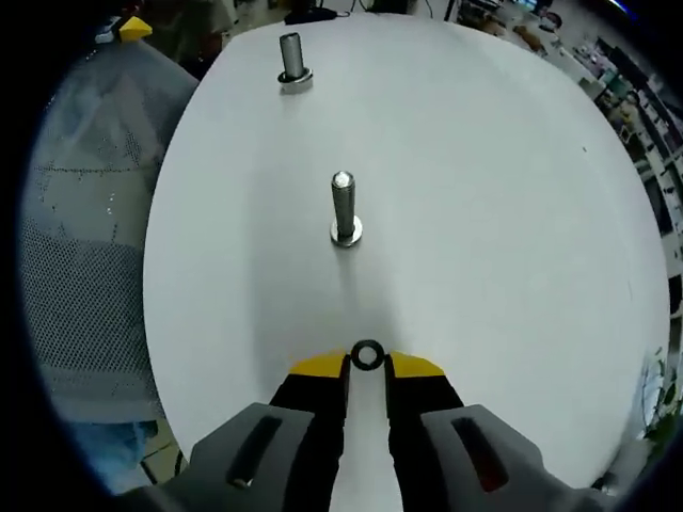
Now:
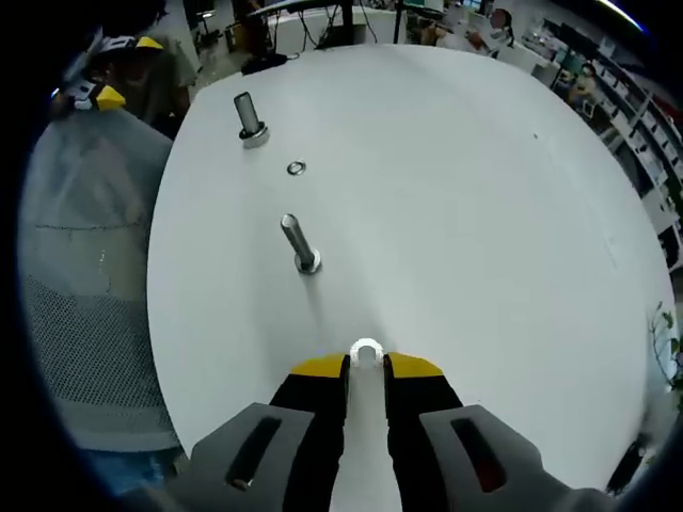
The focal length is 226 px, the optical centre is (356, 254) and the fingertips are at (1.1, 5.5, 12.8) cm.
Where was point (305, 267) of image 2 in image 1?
[342, 239]
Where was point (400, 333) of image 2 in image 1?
[417, 329]
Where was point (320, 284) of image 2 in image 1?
[356, 262]
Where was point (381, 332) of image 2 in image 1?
[397, 328]
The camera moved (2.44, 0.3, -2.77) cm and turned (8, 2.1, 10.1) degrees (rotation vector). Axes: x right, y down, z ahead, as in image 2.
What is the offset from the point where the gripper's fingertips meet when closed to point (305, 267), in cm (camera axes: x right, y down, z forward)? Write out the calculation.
Same point in image 1: (342, 239)
Lens distortion: small
Without the rotation = (342, 239) rotated by (-8, -2.1, -10.1) degrees = (334, 274)
Shift in x = 334 − 305 = 29 px
Pixels from centre = 334 − 356 = -22 px
Depth = (focal length × move right − pixels from centre × move ahead) ÷ shift = (226 × 2.44 − (-22) × (-2.77)) ÷ 29 = (551.44 − 60.94) ÷ 29 = 490.5 ÷ 29 = 16.9 cm
Right of the camera = (x − centre x) × depth ÷ focal length = (305 − 356) × 16.9 ÷ 226 = -3.8 cm
Down from the camera = (y − centre y) × depth ÷ focal length = (267 − 254) × 16.9 ÷ 226 = 1.0 cm
Offset = (right, down, depth) − fingertips = (-3.8, 1.0, 16.9) − (1.1, 5.5, 12.8) = (-4.9, -4.5, 4.1) cm
Between the fingers? no
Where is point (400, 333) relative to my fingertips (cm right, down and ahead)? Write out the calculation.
Same point in image 1: (417, 329)
Lens distortion: too large to triangulate
Depth by eye ≈ 15.8 cm
Right of the camera ≈ 3.3 cm
Down from the camera ≈ 5.8 cm
Offset = (right, down, depth) − fingertips = (3.3, 5.8, 15.8) − (1.1, 5.5, 12.8) = (2.2, 0.3, 3.0) cm
Between the fingers? no
